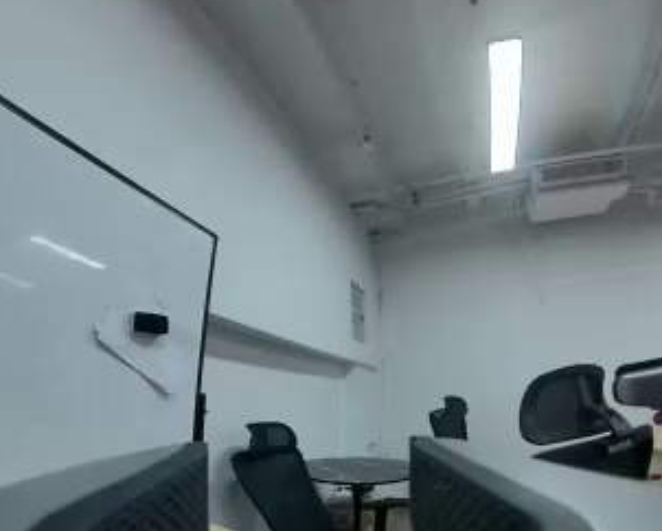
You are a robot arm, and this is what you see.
### Find the distance between pixel (327, 347) and the camera. [m]
~2.19 m

### Pixel (590, 121) or pixel (329, 464): which one is nearer the camera?
pixel (329, 464)

### Please compare pixel (213, 40) and pixel (154, 47) and say which is nearer to the camera.
pixel (154, 47)

### distance camera pixel (378, 321)
[m]
~3.40 m

### Distance, pixel (327, 347) to pixel (154, 47) in m?
~1.93 m

